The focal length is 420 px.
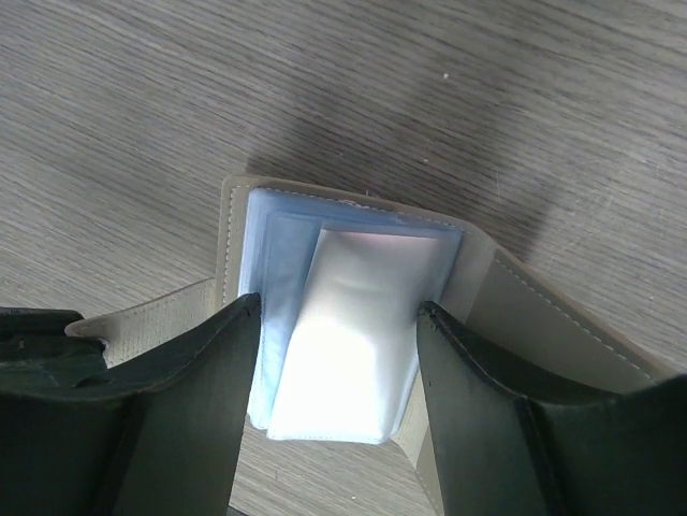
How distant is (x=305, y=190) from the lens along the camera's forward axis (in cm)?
14.6

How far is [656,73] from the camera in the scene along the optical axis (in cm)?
11.2

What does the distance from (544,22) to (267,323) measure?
0.12 m

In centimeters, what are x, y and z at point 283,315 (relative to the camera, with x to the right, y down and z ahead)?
(-2.1, 2.0, 14.6)

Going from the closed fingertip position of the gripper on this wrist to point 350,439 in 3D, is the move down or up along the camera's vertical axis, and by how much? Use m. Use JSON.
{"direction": "down", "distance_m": 0.053}

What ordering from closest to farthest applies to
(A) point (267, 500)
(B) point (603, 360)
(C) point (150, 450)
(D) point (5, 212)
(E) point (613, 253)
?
1. (C) point (150, 450)
2. (B) point (603, 360)
3. (E) point (613, 253)
4. (D) point (5, 212)
5. (A) point (267, 500)

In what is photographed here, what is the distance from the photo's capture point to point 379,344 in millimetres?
147

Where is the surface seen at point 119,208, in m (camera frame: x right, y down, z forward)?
(-0.095, -0.021, 0.175)

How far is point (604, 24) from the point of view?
110mm

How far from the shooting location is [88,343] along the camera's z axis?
0.12 metres

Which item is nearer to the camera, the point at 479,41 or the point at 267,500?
the point at 479,41

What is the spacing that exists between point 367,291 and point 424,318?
20mm

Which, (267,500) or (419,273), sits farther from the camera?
(267,500)

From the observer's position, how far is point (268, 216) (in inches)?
5.23

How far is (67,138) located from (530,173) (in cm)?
17.6

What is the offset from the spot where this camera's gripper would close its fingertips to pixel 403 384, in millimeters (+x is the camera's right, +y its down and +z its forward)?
(24, 29, 6)

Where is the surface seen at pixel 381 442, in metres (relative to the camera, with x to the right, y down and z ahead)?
(0.015, 0.073, 0.167)

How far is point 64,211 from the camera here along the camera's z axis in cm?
18.4

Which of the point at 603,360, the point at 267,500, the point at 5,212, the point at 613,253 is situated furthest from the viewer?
the point at 267,500

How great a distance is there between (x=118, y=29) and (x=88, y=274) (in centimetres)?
10.9

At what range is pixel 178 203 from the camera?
0.548 ft

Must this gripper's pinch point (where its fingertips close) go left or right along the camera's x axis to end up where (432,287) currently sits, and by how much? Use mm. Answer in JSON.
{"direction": "right", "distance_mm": 32}

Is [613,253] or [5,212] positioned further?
[5,212]

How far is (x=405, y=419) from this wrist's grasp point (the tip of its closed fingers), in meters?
0.06

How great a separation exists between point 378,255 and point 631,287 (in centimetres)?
8.3

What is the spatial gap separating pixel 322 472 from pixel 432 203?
15.0 cm

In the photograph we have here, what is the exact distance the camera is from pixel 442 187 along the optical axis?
13.8 centimetres
